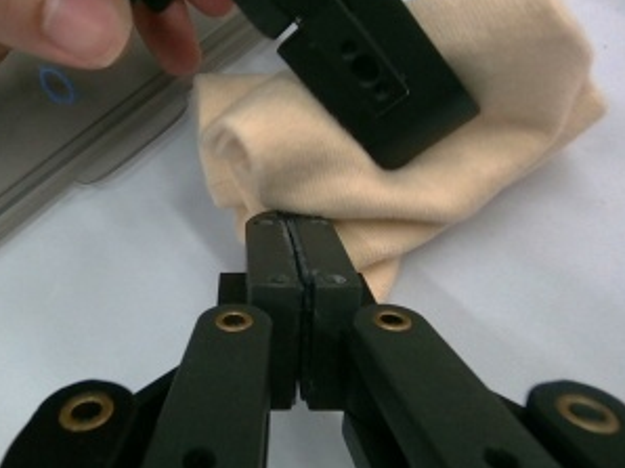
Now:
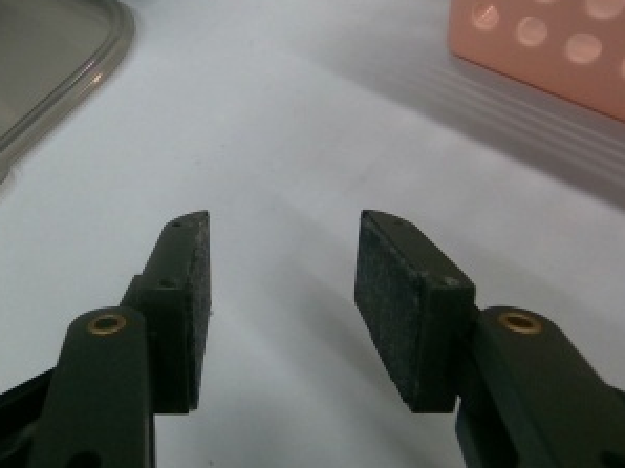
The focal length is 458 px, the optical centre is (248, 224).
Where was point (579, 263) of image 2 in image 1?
out of view
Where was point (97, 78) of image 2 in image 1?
hidden
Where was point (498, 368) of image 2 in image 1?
on the gripper
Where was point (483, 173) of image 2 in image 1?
out of view
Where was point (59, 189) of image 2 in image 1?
hidden
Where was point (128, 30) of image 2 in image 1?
out of view
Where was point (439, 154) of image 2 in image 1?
out of view
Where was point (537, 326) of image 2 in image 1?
on the gripper
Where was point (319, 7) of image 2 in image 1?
out of view
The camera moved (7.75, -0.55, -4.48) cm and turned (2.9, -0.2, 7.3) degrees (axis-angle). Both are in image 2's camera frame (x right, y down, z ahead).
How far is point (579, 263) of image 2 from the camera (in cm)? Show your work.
In image 1: out of view, so can't triangulate
Estimated depth ≈ 12.5 cm
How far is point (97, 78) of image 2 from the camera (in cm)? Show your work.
In image 1: hidden, so can't triangulate
Estimated depth ≈ 21.2 cm
